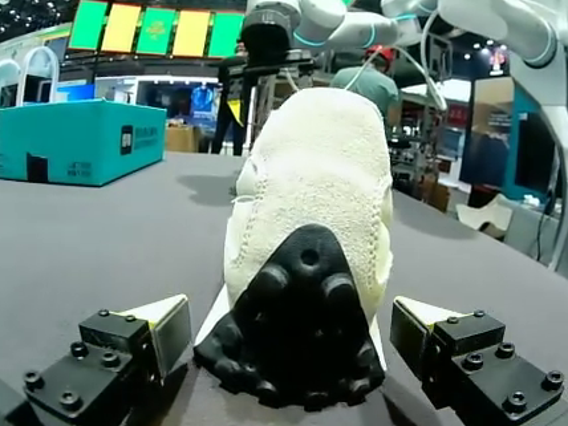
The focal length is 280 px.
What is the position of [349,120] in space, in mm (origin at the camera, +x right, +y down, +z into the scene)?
(21, -31, 87)

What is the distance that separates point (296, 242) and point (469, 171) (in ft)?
15.737

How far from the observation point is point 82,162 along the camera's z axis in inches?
14.57

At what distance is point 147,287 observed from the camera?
170 mm

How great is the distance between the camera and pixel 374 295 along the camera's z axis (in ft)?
0.312

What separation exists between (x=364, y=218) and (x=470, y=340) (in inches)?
1.98

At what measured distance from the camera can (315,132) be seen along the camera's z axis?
0.286 ft

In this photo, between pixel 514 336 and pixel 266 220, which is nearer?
pixel 266 220

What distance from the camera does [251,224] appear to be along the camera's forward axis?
8.9cm

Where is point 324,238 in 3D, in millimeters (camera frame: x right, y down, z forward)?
(12, 7, 81)

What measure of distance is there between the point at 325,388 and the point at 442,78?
293.9cm

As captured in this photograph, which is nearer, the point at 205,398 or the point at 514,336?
the point at 205,398

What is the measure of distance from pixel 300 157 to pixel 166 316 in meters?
0.068

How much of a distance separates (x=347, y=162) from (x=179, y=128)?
331.0 cm

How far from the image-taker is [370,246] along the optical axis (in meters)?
0.088

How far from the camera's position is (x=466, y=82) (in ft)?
12.765

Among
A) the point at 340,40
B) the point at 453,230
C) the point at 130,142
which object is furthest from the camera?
the point at 340,40

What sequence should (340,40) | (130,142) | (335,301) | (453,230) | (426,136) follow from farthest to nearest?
(426,136), (340,40), (130,142), (453,230), (335,301)

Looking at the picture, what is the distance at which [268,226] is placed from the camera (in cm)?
8.6

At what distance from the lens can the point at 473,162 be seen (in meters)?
3.737

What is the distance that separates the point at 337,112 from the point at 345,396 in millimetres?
112

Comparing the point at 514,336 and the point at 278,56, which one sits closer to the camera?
the point at 514,336

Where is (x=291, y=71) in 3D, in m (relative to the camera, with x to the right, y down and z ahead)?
(0.008, -0.216, 0.391)
